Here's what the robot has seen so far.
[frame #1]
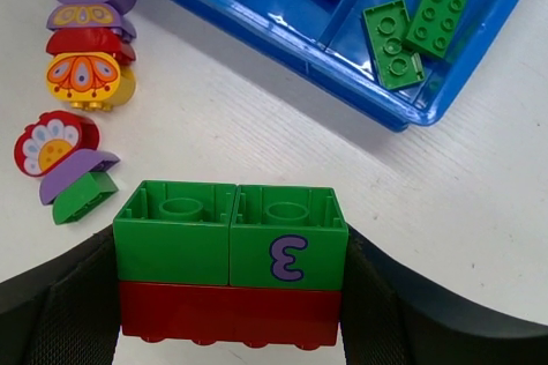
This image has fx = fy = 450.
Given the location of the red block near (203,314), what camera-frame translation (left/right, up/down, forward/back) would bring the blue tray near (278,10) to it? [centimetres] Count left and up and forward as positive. [3.5, -17.3, -23.2]
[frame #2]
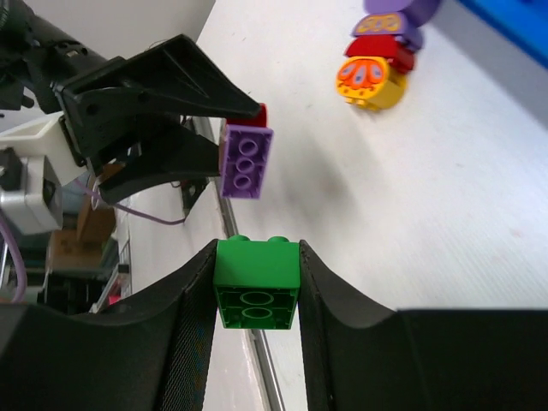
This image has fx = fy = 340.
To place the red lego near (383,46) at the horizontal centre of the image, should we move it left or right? left
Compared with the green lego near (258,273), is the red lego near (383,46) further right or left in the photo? right
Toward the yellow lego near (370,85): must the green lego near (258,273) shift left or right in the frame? right
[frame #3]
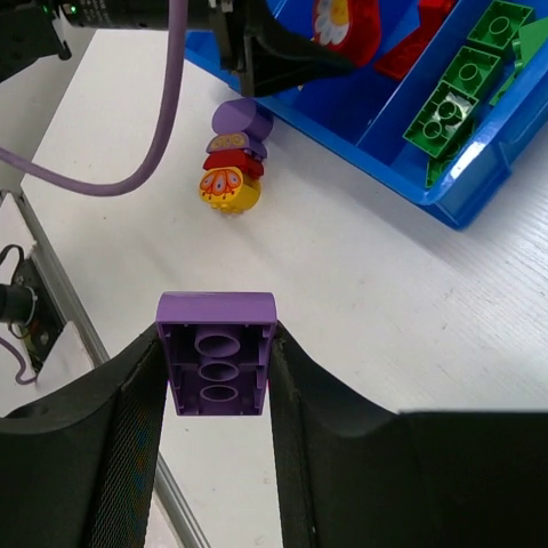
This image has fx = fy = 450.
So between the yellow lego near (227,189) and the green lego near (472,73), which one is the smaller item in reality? green lego
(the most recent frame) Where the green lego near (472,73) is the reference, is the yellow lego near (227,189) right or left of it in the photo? left
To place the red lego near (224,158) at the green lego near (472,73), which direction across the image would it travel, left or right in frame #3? right
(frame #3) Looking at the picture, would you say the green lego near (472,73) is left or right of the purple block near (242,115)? right
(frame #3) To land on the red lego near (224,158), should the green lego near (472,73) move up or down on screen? down
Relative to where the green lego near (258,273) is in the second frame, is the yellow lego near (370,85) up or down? up
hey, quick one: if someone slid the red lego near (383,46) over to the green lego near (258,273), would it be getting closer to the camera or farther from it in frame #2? closer
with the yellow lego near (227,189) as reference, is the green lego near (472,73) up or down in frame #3 up
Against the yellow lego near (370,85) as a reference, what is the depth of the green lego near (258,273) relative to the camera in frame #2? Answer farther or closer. closer
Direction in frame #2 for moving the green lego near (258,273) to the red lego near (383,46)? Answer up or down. up
